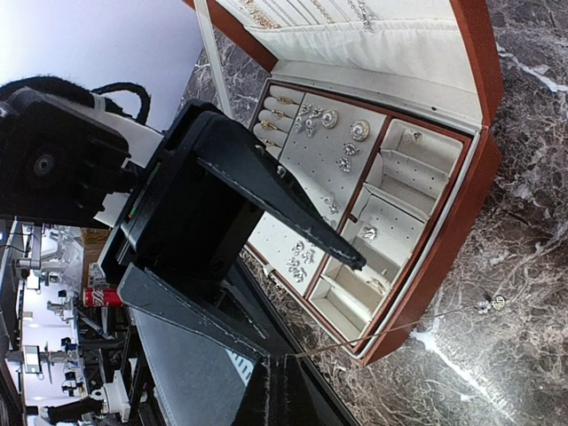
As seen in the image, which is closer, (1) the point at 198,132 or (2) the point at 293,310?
(1) the point at 198,132

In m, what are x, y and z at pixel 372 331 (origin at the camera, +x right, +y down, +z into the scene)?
(0.063, 0.077, 0.182)

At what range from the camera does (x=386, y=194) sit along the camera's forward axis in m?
0.191

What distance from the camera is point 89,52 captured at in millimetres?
525

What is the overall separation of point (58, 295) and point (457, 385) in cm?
422.4

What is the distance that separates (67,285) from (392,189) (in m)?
0.983

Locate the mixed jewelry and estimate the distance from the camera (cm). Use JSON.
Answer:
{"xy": [344, 164], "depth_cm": 21.1}

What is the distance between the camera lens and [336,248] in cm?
10.4

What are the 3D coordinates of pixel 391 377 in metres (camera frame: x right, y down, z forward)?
(0.099, 0.140, 0.222)

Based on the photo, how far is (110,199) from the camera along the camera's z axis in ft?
0.431

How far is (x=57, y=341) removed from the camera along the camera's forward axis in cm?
263.7

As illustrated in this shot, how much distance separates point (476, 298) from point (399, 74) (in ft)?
0.549

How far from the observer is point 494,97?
0.408 ft

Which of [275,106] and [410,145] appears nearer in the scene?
[410,145]

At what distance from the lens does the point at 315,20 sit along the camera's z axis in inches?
7.22

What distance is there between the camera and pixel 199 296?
119 mm

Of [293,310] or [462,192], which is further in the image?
[293,310]

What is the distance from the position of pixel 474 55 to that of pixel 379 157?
0.102 m
